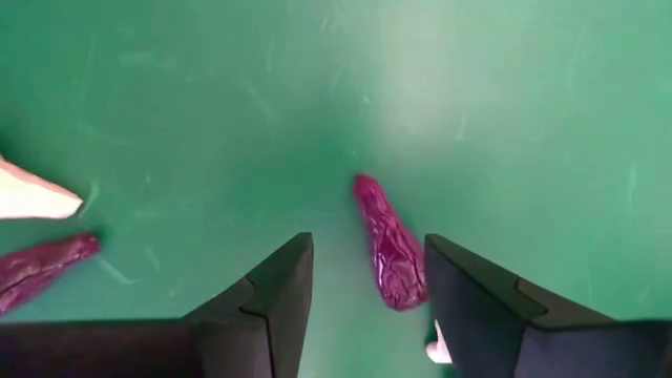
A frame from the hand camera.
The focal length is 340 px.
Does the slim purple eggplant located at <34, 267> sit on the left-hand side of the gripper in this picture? yes
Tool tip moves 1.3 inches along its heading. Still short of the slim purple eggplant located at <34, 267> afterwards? no
